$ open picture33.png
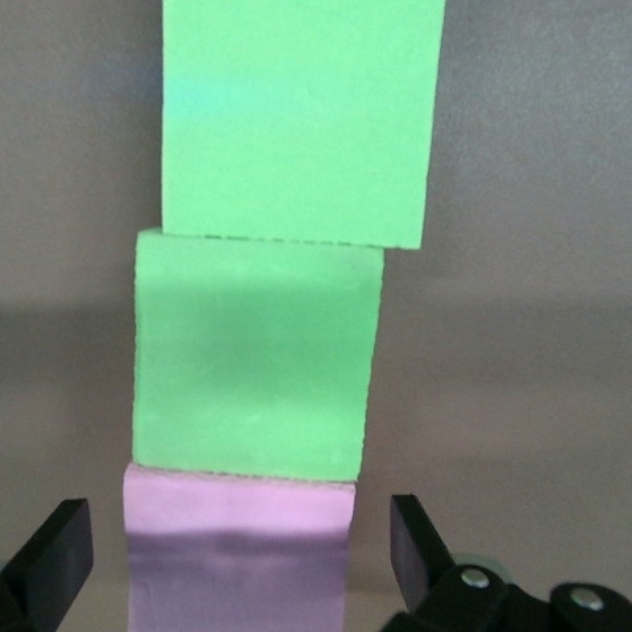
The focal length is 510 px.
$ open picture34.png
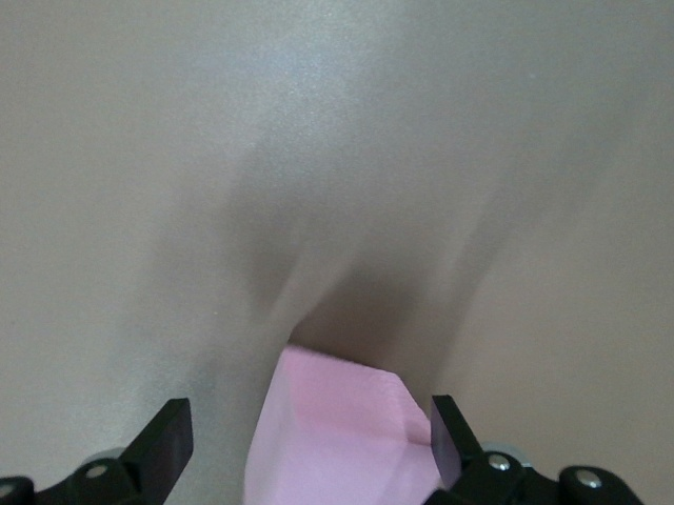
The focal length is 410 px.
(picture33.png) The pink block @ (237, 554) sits 2.0 cm from the gripper's fingertips.
